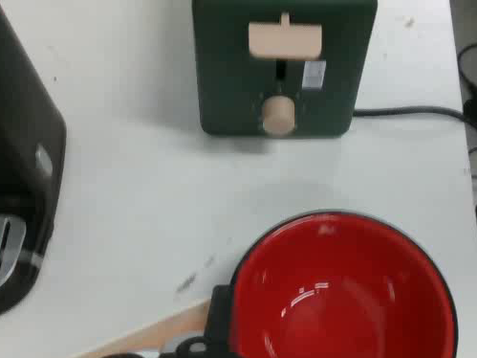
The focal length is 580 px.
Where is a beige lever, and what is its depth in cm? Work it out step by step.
Location: (285, 40)
Edge pixels: (249, 36), (321, 36)
Span in the image = 321 - 249 = 72 px
Real span ~ 4.8 cm
Distance from the camera = focal length * real span / span in the image = 580 * 4.8 / 72 = 38.7 cm
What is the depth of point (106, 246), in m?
0.47
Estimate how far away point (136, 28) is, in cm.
57.7
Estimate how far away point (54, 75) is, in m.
0.55
